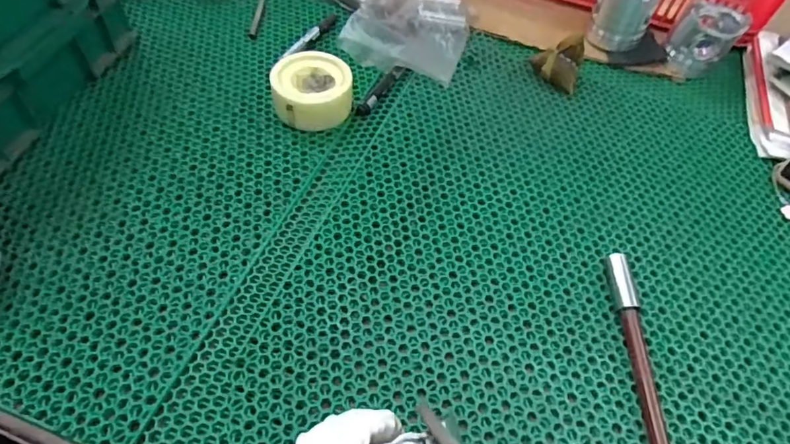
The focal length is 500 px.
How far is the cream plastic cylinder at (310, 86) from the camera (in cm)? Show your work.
Edges: (270, 91), (352, 91)
True size across the line of sight: about 10.2 cm
Size in pixels = 352 - 270 = 82 px
Distance from the camera = focal length * true size / size in pixels = 500 * 10.2 / 82 = 62.2 cm
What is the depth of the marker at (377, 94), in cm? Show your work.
Edges: (400, 66), (358, 115)
True size across the line of sight: about 8.4 cm
Size in pixels = sqrt((400 - 358)^2 + (115 - 66)^2) = 65 px
Distance from the camera = focal length * true size / size in pixels = 500 * 8.4 / 65 = 64.6 cm
